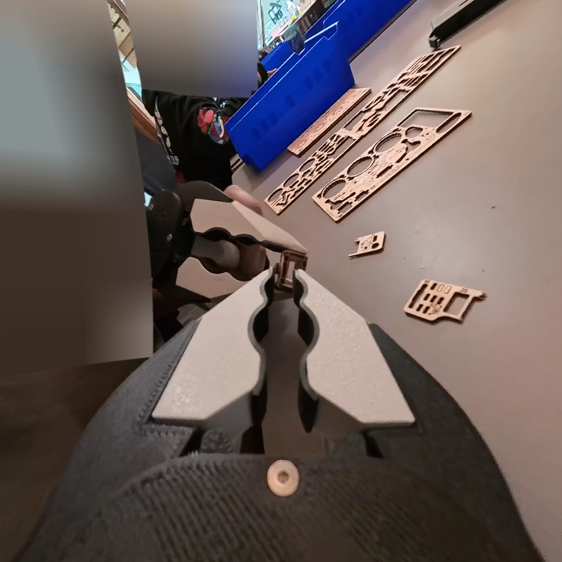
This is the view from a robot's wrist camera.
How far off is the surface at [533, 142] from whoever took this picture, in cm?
20.3 cm
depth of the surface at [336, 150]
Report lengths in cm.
42.6 cm
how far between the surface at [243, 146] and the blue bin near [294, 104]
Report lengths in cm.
13.3 cm
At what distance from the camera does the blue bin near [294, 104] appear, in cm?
56.8 cm
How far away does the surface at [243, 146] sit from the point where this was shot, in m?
0.587 m
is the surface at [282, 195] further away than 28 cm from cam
Yes
